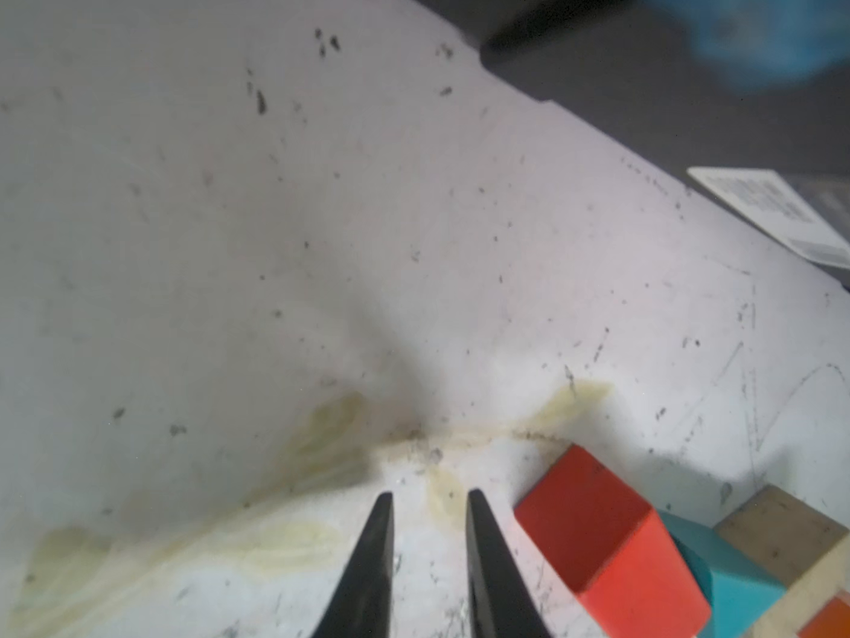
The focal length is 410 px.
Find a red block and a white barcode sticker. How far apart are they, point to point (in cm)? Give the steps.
Red block: at (598, 531), depth ≈ 10.9 cm
White barcode sticker: at (759, 194), depth ≈ 9.7 cm
Offset in the image plane ≈ 8.9 cm
Depth offset = 10.9 - 9.7 = 1.2 cm
Distance = √(offset in the image plane² + depth offset²) = √(8.9² + 1.2²) = 9.0 cm
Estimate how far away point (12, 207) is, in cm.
6.6
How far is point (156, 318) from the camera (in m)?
0.08
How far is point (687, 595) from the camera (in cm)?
11.8
